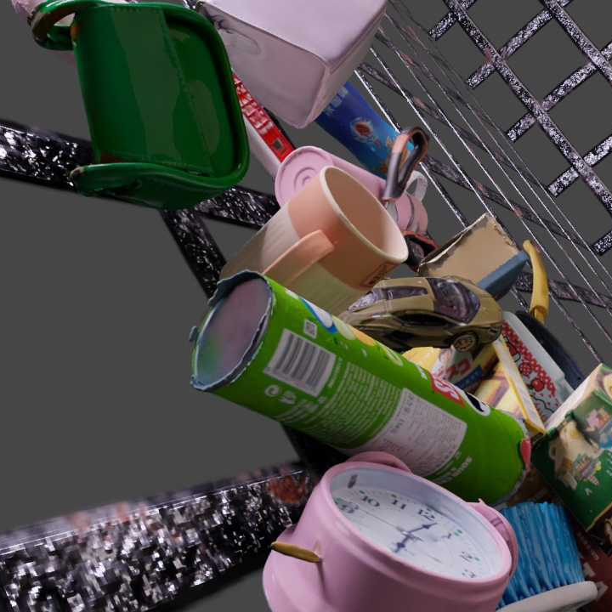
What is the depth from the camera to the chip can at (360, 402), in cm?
47.4
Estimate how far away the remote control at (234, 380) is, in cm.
49.9
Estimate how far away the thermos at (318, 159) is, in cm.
77.1
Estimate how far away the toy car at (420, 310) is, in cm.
62.0
